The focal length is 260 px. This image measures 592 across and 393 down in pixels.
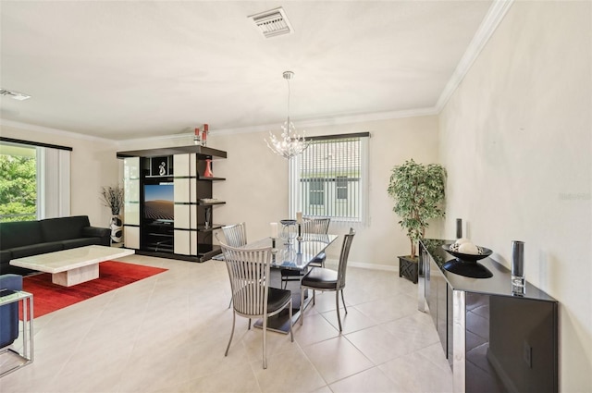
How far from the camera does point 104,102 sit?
401 cm

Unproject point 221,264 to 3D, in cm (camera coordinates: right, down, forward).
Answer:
(-145, 131, 508)

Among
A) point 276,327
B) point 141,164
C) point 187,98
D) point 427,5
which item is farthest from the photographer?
point 141,164

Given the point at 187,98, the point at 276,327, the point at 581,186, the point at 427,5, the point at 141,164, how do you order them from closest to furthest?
the point at 581,186 → the point at 427,5 → the point at 276,327 → the point at 187,98 → the point at 141,164

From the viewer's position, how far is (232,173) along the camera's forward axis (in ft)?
18.9

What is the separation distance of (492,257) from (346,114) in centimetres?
326

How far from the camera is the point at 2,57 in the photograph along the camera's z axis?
2643 millimetres

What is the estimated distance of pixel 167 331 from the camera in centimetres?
263

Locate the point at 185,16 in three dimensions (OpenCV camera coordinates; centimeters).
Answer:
(-86, -141, 204)

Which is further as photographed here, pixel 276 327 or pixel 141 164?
pixel 141 164

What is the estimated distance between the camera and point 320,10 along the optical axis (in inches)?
78.2

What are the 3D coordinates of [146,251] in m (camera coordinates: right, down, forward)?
(-3.30, 1.20, 5.76)

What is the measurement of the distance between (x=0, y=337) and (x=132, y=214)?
164 inches

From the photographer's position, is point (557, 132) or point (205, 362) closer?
point (557, 132)

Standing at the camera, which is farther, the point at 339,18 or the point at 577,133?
the point at 339,18

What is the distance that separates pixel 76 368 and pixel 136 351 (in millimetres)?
408

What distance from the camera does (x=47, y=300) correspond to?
3.30 m

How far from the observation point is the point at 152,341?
2.45 metres

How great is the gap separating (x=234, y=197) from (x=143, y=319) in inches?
126

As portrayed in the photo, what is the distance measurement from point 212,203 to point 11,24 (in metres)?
3.78

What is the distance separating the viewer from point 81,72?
118 inches

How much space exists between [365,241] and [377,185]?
1.04 meters

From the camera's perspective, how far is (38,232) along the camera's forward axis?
188 inches
